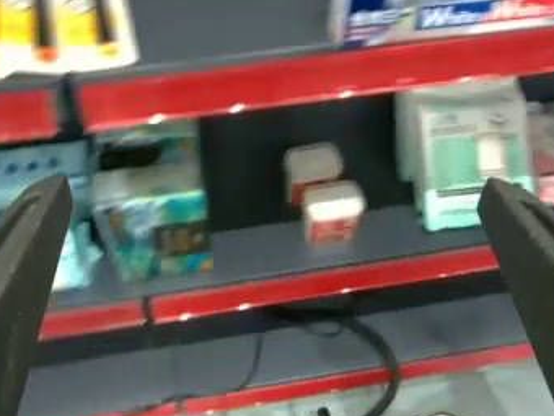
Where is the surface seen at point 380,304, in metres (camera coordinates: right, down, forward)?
(0.228, 0.216, 1.218)

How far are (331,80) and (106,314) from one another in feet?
1.673

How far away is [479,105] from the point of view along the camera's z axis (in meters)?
0.855

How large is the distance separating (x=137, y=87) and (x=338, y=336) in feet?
2.701

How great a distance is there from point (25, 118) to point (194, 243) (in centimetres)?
33.1

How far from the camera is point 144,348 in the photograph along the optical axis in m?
1.089

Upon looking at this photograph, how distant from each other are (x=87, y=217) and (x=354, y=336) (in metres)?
0.637

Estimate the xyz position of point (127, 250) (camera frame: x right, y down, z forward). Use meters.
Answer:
(-0.203, 0.058, 0.714)

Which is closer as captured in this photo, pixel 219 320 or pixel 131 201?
pixel 131 201

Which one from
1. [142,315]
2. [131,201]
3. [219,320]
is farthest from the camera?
[219,320]

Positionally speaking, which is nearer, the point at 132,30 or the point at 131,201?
the point at 132,30

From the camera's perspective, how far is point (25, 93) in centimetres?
43.1

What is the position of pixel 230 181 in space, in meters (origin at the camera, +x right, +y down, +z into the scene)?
(-0.077, -0.041, 0.870)

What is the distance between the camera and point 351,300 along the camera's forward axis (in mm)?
1180

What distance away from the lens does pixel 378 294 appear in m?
1.230

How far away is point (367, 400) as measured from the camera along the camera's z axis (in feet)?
3.818

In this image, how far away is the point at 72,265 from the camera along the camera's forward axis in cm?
73.6

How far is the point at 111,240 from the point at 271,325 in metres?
0.531

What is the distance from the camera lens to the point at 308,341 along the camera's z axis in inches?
44.34

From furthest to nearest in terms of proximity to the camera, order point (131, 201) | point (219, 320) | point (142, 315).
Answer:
point (219, 320) > point (142, 315) > point (131, 201)

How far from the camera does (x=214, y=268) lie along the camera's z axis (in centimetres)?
79.4

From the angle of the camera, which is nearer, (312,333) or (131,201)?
(131,201)

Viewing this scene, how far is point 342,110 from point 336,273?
0.269 metres
